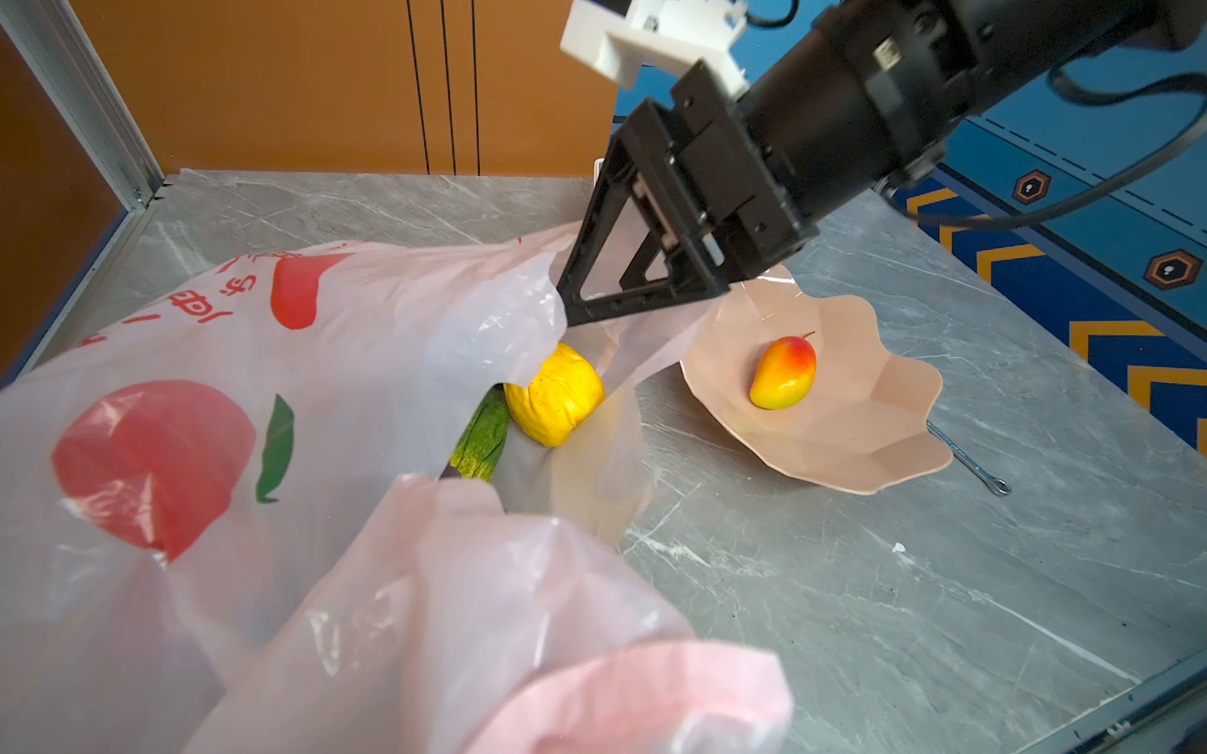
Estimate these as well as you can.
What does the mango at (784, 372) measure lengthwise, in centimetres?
About 7.7 centimetres.
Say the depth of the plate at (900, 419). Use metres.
It's roughly 0.395 metres from the lens.
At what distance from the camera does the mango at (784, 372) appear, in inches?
Looks like 16.1 inches.
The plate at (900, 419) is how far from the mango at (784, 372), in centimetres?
Roughly 11.2 centimetres in a straight line.
